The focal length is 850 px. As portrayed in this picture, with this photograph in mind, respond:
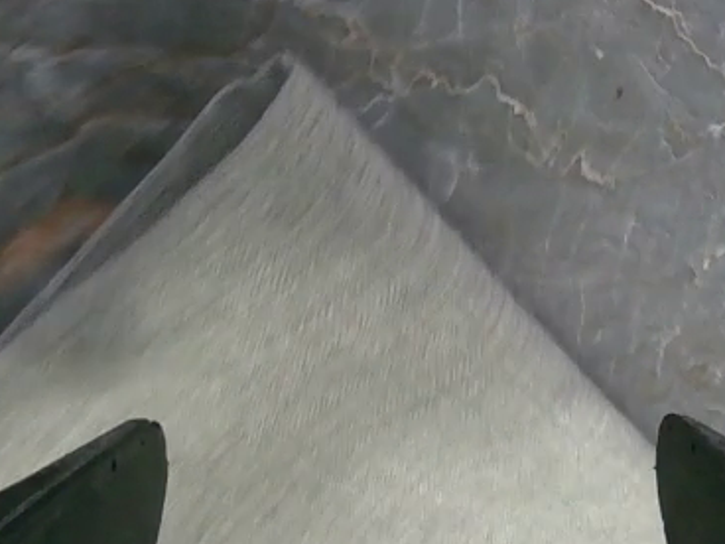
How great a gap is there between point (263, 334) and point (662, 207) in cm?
11.4

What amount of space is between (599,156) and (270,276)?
0.287 ft

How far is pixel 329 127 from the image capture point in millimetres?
171

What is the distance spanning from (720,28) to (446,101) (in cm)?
8.2

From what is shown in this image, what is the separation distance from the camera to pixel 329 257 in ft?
0.592

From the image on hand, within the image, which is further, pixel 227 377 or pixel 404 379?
pixel 404 379

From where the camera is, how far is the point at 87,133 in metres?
0.150

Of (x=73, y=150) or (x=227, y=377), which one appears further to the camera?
(x=227, y=377)

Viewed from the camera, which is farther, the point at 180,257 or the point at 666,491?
the point at 180,257

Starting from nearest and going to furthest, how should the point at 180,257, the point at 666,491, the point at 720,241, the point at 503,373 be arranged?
1. the point at 666,491
2. the point at 180,257
3. the point at 503,373
4. the point at 720,241

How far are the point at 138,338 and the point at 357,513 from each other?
0.247ft

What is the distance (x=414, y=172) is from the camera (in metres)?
0.184

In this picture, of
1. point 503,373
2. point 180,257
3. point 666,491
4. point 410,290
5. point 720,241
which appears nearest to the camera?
point 666,491

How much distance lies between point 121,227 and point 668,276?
150mm

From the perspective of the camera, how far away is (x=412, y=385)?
203 mm

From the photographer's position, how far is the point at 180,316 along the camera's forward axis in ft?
0.555

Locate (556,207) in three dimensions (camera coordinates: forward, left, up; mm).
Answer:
(205, -47, 15)

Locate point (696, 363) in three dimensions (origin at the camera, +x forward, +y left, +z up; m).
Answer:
(0.253, -0.102, -0.028)

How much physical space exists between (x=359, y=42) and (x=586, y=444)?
0.136 meters

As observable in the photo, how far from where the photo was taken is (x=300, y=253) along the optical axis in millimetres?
177

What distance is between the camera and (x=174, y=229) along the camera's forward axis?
16.3 centimetres

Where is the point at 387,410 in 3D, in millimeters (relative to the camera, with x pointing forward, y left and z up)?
(202, -6, -33)

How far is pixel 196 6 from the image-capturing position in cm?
15.2
